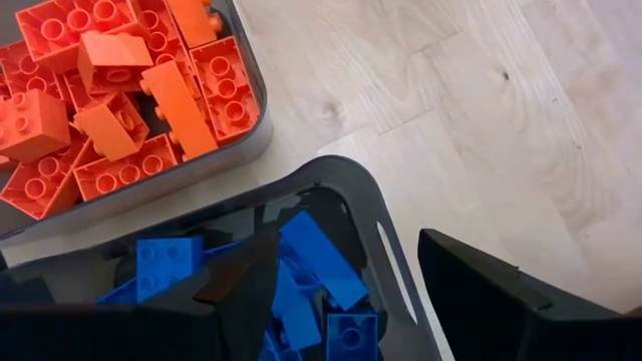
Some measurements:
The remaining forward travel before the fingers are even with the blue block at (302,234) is 82mm.
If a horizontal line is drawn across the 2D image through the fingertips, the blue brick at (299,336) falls below it.
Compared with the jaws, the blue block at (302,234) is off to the left.
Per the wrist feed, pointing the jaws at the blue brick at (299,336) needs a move down.
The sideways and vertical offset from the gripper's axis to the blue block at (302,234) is 23mm left and 45mm down.
